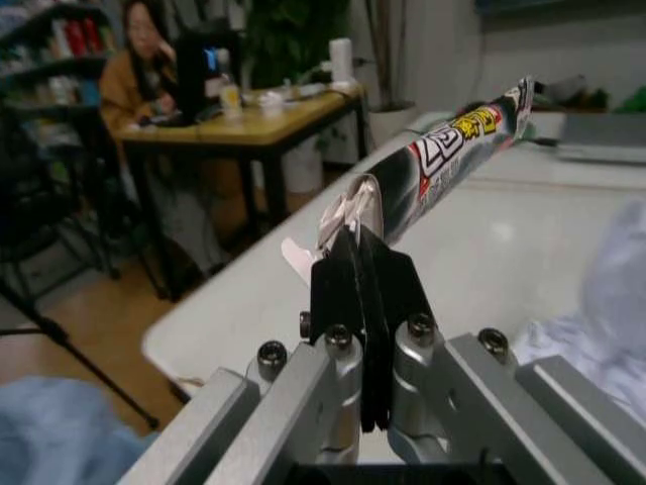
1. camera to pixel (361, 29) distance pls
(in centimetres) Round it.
Roughly 258 centimetres from the viewpoint.
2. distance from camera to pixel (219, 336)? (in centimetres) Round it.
Roughly 30 centimetres.
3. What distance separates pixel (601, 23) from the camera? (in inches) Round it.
It's 71 inches away.
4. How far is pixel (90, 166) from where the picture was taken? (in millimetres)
1729 millimetres.
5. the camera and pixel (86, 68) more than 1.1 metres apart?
Yep
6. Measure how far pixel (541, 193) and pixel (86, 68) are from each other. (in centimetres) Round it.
Somewhere around 270 centimetres.
